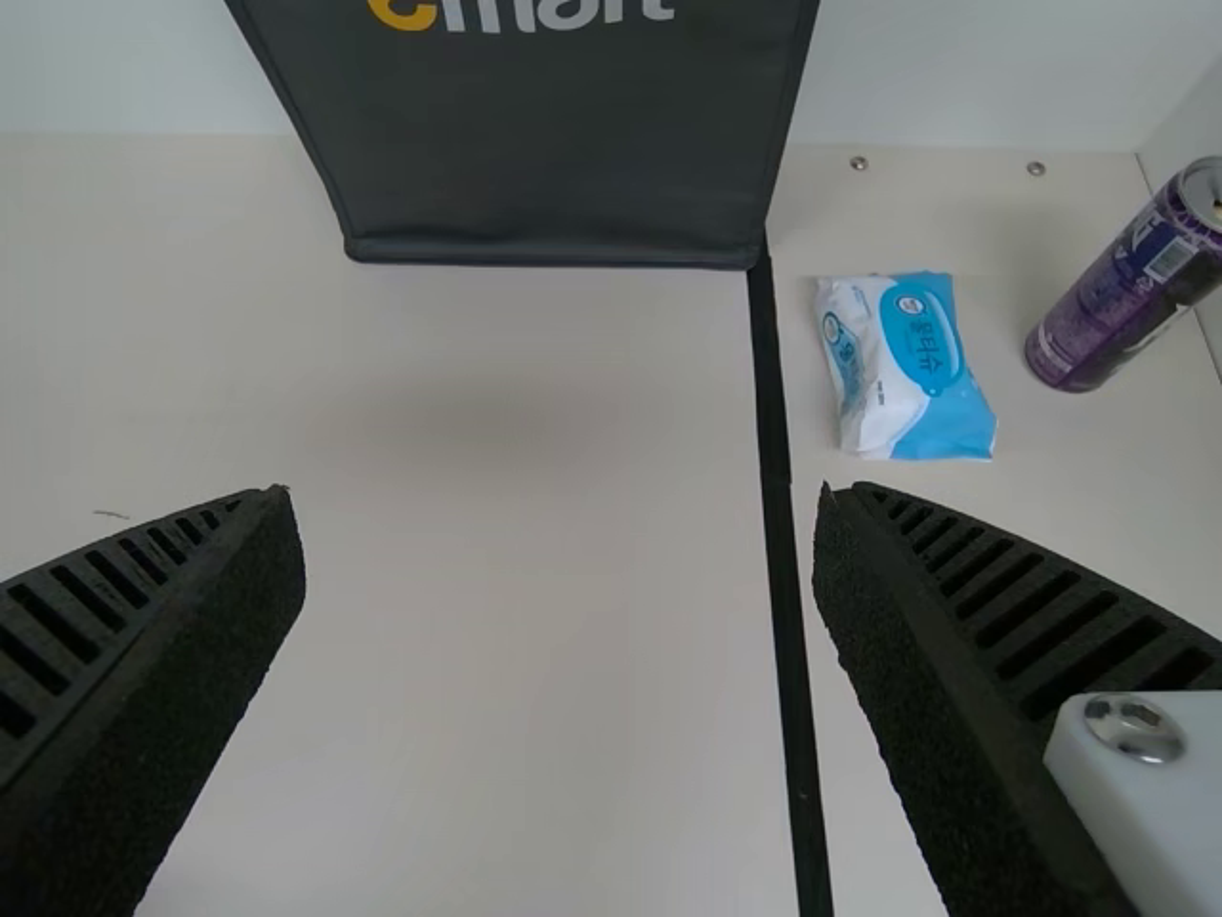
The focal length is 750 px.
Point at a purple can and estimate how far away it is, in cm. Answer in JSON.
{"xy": [1159, 266], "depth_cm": 39.7}
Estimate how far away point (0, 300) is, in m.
0.523
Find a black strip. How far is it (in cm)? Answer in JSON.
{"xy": [766, 344], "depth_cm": 51.5}
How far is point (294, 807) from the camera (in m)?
0.390
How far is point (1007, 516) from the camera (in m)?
0.464
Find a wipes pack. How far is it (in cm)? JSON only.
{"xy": [913, 402], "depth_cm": 43.7}
